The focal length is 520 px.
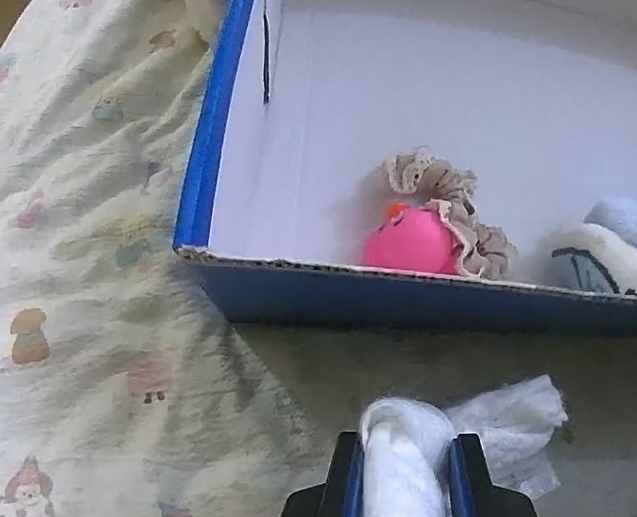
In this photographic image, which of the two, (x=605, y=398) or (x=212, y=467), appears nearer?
(x=212, y=467)

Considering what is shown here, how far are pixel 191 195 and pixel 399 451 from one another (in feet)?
0.243

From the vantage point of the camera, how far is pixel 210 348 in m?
0.210

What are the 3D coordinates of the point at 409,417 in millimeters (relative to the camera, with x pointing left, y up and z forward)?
(-20, -36, 113)

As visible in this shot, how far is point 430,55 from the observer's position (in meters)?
0.270

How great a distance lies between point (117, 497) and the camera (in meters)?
0.177

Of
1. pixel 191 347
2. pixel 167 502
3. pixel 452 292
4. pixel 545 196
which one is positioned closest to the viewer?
pixel 452 292

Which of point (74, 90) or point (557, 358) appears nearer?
point (557, 358)

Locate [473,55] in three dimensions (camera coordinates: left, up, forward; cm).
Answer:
(-8.5, 11.9, 27.2)

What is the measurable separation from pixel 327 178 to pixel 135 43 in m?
0.167

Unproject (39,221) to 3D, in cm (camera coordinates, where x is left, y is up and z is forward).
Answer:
(14.2, 2.2, 23.5)

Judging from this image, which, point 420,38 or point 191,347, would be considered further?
point 420,38

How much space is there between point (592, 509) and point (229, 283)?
18.0 centimetres

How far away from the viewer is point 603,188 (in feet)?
0.834

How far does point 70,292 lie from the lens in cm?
21.8

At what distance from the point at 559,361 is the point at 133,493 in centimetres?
19.5

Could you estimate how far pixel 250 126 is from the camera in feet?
0.627

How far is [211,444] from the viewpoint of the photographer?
0.627 feet

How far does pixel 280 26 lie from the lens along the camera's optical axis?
269 millimetres

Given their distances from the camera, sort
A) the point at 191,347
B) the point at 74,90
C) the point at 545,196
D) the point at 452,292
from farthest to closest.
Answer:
1. the point at 74,90
2. the point at 545,196
3. the point at 191,347
4. the point at 452,292

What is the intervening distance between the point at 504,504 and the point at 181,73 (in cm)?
28.5

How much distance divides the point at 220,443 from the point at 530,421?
121 mm

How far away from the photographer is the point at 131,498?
17.8 cm
